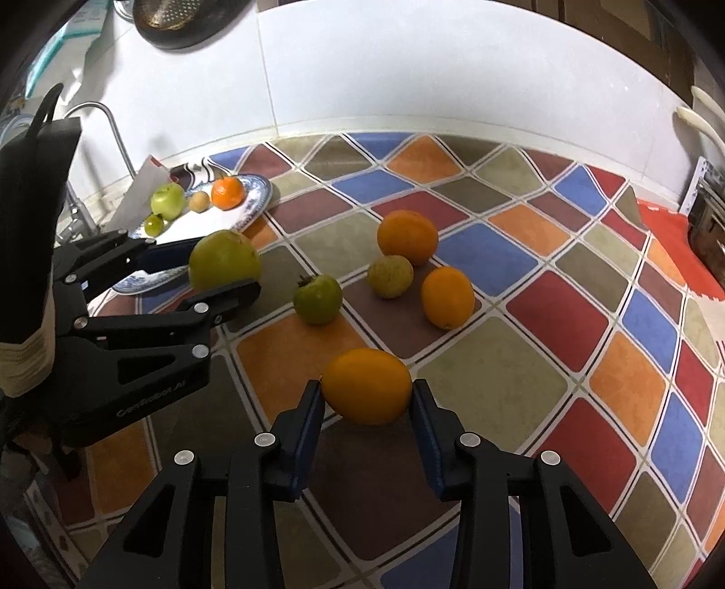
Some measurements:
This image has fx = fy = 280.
Question: In terms of distance to the camera, which is greater: the apple @ column 167, row 201 or the small greenish fruit @ column 318, row 297? Tell me briefly.
Answer: The apple, by depth.

Question: Do you know how wide the small greenish fruit @ column 318, row 297 is? [centimetres] Tell me briefly.
Answer: 2.9 centimeters

Question: What distance separates the plate @ column 190, row 225 from the lime @ column 222, row 258? [centimetres] Tell me briefly.
Answer: Around 18.8 centimeters.

Question: What's the straight distance from the apple @ column 167, row 201 over to the small greenish fruit @ column 318, row 297? [centimetres] Answer in a sentence.
Answer: It comes to 27.3 centimeters.

Question: Identify whichever of the plate @ column 190, row 225 and the lime @ column 222, row 258 lies farther from the camera. Answer in a sentence.
Answer: That's the plate.

